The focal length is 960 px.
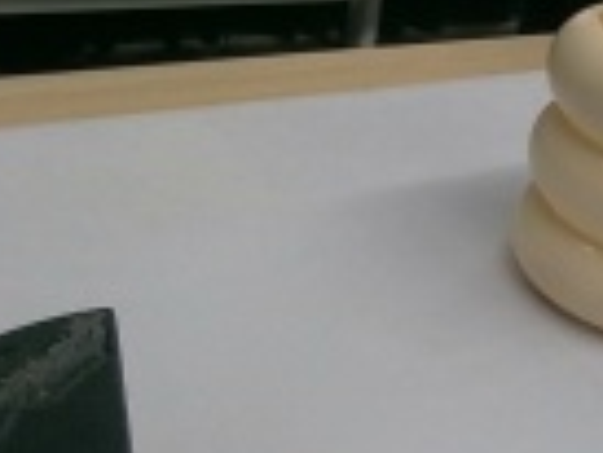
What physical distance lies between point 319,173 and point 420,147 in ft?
0.192

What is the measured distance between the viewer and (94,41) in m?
2.047

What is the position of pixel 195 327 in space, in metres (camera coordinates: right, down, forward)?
(-0.032, 0.032, 0.314)

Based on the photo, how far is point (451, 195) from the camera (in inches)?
15.91

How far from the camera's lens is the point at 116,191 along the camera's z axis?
1.257 ft

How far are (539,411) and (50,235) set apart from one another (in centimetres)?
17.8

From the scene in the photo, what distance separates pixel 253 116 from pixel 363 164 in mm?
61

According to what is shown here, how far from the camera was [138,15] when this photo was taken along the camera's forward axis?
2.052m

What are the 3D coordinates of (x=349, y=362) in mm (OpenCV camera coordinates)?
(16, 43, 304)

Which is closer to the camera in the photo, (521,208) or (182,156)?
(521,208)

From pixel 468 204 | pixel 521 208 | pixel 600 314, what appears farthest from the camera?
pixel 468 204

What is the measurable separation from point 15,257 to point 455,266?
150 mm

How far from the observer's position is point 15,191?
376mm

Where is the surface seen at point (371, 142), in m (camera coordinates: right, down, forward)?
(0.033, -0.038, 0.440)

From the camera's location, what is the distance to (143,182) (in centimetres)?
39.0

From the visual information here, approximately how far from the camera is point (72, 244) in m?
0.349

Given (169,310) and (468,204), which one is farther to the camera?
(468,204)

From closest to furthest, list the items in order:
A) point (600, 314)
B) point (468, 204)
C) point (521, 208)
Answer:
point (600, 314) → point (521, 208) → point (468, 204)

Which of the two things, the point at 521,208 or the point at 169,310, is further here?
the point at 521,208

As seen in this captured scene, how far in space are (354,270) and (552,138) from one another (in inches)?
3.38

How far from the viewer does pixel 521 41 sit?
2.118ft

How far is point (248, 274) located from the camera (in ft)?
1.123

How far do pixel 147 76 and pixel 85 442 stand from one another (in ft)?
1.501
